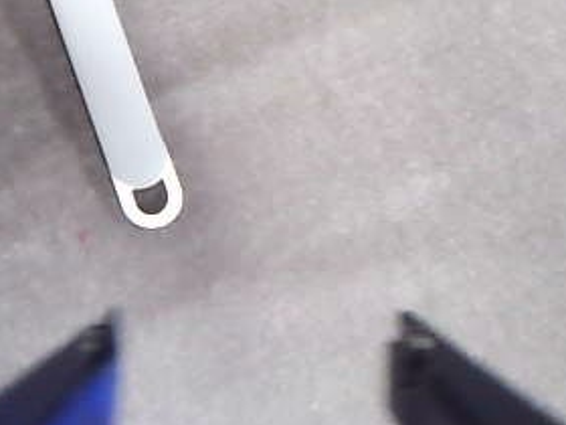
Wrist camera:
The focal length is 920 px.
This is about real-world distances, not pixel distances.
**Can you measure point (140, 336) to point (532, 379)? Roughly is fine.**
13 centimetres

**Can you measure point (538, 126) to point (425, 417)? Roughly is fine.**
25 centimetres

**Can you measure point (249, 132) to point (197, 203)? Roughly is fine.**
3 centimetres

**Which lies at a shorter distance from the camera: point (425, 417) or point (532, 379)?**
point (425, 417)

